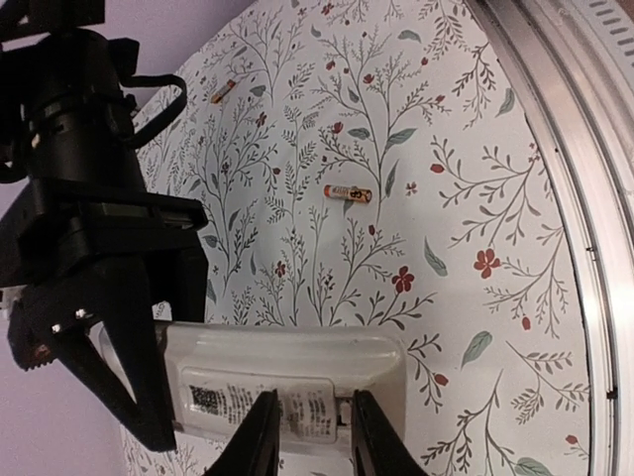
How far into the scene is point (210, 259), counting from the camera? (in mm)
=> Along the camera's viewing axis, point (210, 259) is 389 millimeters out.
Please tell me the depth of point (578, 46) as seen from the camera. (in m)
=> The distance from the camera to point (578, 46) is 0.176 meters.
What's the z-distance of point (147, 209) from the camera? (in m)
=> Point (147, 209) is at a depth of 0.127 meters.
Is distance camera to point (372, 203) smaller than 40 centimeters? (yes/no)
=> yes
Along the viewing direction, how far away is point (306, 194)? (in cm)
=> The distance between the lens and point (306, 194) is 31.4 centimeters.
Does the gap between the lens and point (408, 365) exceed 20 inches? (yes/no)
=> no
